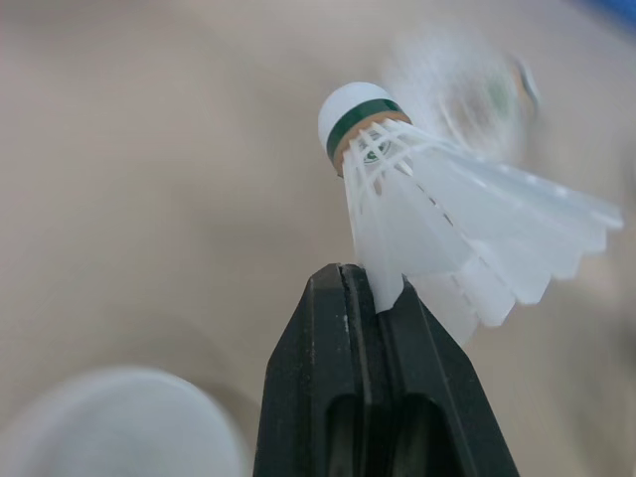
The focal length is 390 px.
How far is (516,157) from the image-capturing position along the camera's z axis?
20.0 centimetres

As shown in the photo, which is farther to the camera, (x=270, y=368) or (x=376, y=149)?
(x=376, y=149)

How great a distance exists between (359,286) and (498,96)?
0.19 m

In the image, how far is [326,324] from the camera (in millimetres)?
65

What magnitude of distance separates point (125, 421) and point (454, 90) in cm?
21.7

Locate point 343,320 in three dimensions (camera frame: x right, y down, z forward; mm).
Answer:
(4, 14, 66)

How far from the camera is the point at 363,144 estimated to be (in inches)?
4.05

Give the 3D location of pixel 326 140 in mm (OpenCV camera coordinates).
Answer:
(2, -29, 114)

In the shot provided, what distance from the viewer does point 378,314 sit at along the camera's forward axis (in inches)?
2.68

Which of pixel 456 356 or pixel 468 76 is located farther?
pixel 468 76

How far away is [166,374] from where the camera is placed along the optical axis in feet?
0.40

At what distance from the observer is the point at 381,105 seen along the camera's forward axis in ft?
0.35

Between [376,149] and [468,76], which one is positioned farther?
[468,76]

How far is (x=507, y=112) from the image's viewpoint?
8.42 inches

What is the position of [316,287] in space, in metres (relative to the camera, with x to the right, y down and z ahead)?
(-0.001, 0.009, 0.073)

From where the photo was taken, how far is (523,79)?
0.743 ft

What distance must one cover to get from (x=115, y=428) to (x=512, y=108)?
9.25 inches

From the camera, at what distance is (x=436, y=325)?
0.07 metres

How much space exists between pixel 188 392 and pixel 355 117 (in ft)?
0.31

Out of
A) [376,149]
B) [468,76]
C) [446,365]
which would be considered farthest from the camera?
[468,76]

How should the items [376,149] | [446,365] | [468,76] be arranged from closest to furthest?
[446,365] → [376,149] → [468,76]

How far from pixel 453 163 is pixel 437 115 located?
116mm
